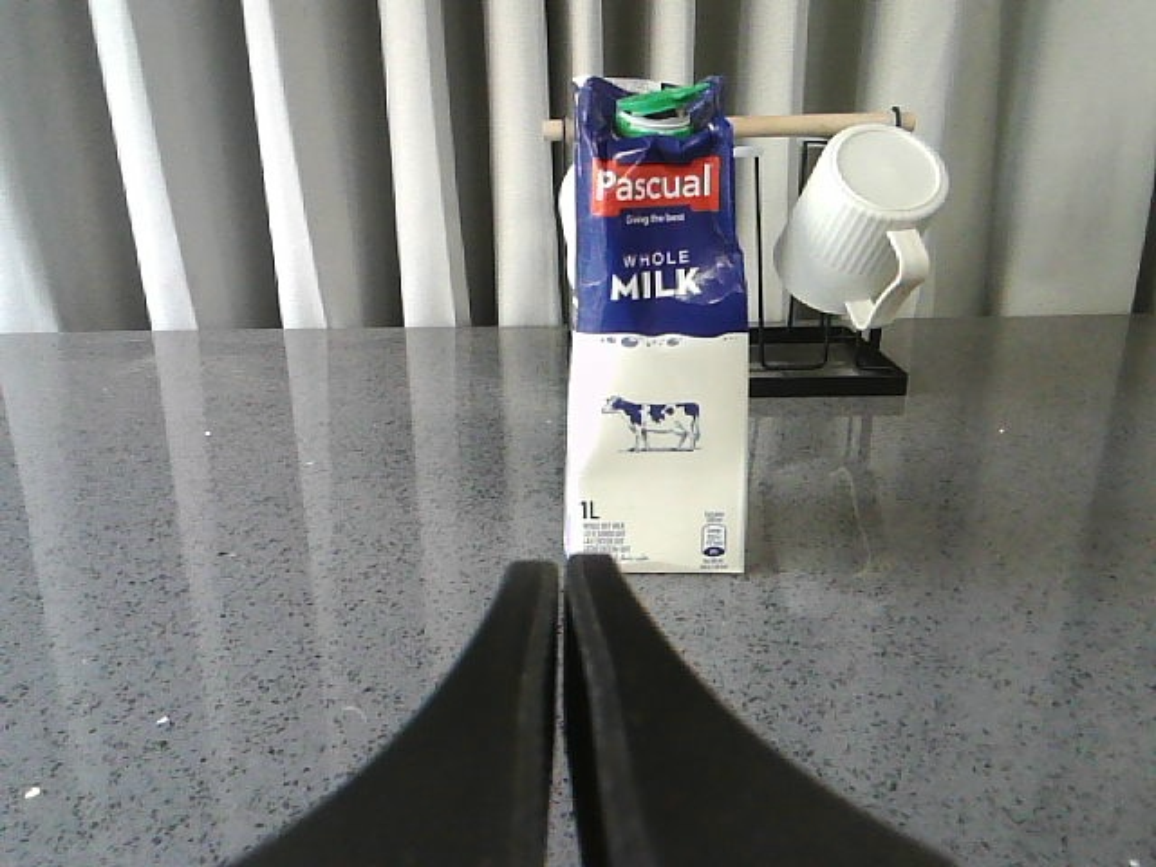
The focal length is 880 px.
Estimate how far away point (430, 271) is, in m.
0.750
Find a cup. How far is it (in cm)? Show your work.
Position in the image: (853, 261)
Edges: (825, 311), (913, 135)
Size in the image = √((913 - 825)² + (311 - 135)²) = 197 px
Physical size ≈ 11.7 cm
Depth = focal length × physical size / size in the image = 880 × 11.7 / 197 = 52.3 cm
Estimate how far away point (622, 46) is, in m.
0.712
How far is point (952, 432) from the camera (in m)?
0.524
